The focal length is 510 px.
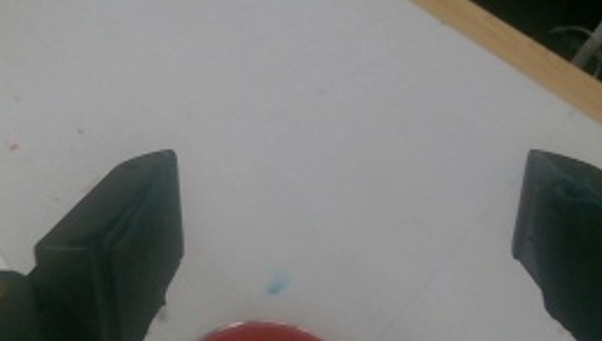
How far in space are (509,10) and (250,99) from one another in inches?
63.26

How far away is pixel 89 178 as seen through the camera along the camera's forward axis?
235 mm

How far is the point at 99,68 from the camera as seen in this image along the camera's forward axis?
284 mm

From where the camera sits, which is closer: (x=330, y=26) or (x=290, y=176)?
(x=290, y=176)

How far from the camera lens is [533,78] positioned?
0.384 meters

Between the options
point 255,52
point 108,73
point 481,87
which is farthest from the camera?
point 481,87

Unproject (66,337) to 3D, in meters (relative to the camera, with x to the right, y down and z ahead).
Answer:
(-0.031, 0.022, 0.067)

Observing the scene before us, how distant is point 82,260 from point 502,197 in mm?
265

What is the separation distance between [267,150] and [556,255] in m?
0.195

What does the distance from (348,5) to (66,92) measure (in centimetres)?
21.9

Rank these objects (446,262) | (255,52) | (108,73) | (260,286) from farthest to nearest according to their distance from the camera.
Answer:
(255,52) > (108,73) > (446,262) > (260,286)

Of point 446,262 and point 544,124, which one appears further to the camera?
point 544,124

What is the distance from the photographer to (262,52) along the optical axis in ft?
1.071

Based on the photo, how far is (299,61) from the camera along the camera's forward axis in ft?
1.079

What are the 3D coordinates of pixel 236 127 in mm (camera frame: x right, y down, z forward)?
(-35, -24, 278)

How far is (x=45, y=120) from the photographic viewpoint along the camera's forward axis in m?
0.252

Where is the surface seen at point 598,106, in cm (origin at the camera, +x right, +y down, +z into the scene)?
(23.8, -5.1, 39.9)

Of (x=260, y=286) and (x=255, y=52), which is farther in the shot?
(x=255, y=52)

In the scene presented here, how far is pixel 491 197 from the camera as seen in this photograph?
0.286 m

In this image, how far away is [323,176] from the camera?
0.881 feet

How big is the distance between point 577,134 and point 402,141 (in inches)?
5.41

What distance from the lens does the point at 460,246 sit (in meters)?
0.257

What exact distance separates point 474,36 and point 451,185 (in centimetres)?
20.9
